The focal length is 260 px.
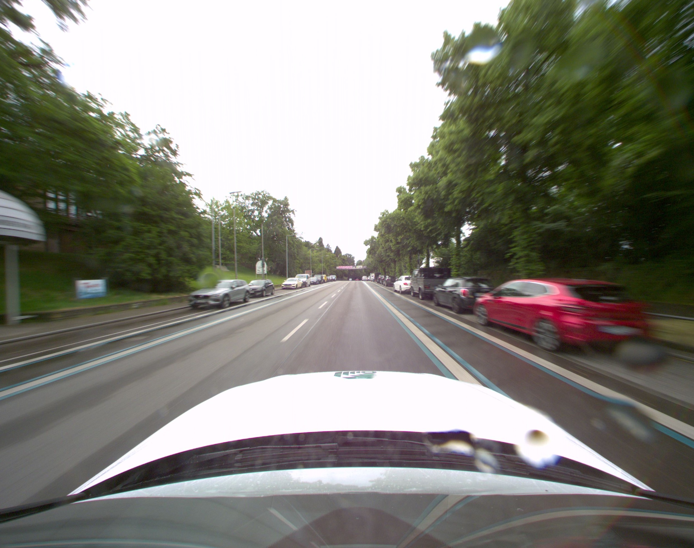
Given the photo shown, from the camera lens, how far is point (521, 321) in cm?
599

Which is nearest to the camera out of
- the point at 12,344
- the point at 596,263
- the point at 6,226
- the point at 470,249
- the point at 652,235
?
the point at 12,344

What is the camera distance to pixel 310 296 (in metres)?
19.0

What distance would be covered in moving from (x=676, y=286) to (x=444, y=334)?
1069 cm

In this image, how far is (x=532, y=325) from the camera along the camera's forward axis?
559 centimetres

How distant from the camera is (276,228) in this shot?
2050 inches

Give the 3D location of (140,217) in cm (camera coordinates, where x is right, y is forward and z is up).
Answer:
(-1416, 1743, 366)

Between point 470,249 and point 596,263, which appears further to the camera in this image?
point 470,249

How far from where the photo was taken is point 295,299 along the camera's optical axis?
56.7 feet

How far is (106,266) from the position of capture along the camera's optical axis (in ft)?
50.8

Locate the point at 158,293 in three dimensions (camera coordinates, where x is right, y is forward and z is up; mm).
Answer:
(-12816, 17249, -1415)

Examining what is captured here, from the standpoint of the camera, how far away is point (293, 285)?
32.2m

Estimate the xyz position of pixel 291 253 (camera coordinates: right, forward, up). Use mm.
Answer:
(-12690, 54688, 3941)

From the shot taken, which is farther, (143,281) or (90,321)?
(143,281)

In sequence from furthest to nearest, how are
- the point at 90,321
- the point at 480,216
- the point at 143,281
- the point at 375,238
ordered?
1. the point at 375,238
2. the point at 480,216
3. the point at 143,281
4. the point at 90,321

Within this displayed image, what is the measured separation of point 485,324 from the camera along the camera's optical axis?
757 cm

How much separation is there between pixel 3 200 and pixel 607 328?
15.5 m

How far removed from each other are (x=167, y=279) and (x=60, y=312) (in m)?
8.73

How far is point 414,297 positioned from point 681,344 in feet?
39.6

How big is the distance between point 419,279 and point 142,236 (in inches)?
658

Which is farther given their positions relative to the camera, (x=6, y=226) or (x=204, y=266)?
(x=204, y=266)

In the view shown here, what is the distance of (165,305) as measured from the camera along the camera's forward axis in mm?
14725

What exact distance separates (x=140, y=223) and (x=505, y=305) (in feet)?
63.9
